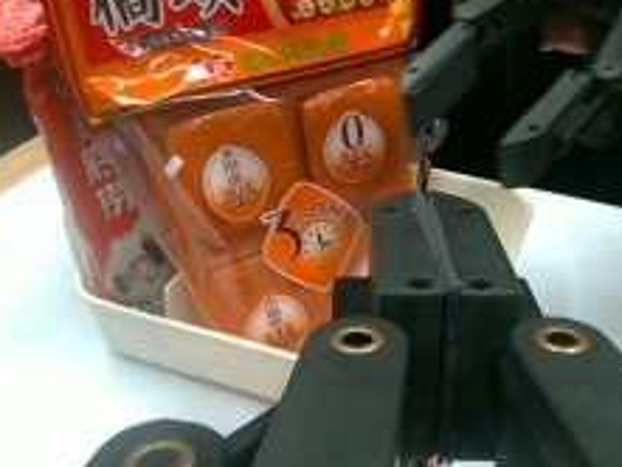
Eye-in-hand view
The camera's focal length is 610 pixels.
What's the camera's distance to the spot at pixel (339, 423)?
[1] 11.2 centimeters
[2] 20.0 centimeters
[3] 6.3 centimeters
3
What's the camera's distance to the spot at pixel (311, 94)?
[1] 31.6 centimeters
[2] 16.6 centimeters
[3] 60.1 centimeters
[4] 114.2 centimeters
1
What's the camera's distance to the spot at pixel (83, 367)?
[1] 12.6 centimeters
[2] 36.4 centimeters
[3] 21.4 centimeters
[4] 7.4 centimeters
2
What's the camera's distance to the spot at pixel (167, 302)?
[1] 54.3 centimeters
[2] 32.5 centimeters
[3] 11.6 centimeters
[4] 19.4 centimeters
2
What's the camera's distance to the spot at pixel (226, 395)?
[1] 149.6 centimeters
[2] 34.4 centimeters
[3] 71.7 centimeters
2
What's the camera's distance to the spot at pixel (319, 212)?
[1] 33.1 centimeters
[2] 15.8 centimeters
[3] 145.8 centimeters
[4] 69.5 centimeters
1
